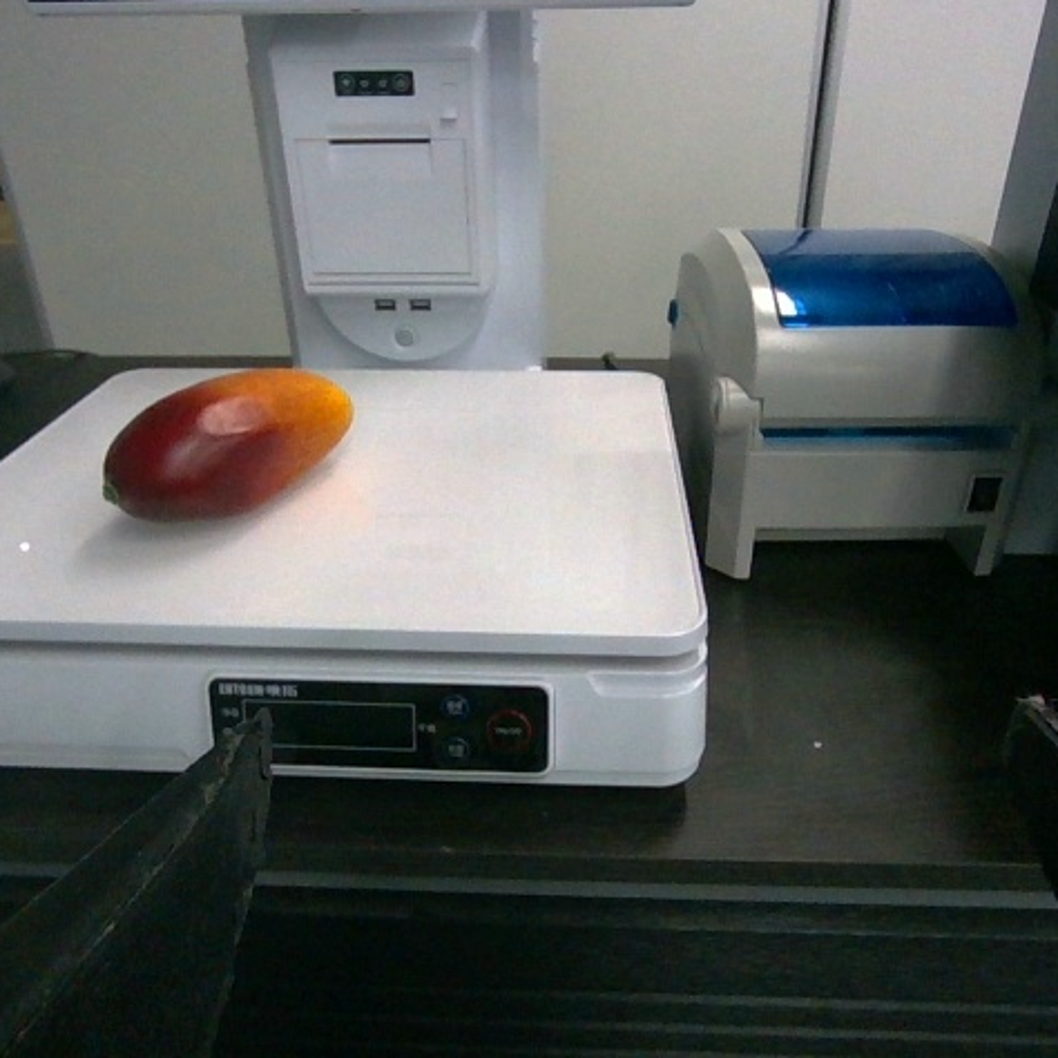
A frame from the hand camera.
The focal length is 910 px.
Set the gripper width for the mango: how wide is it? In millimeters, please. approx. 58 millimeters
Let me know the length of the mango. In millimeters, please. approx. 115 millimeters
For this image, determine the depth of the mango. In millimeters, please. approx. 379 millimeters
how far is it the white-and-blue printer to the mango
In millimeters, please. approx. 313 millimeters
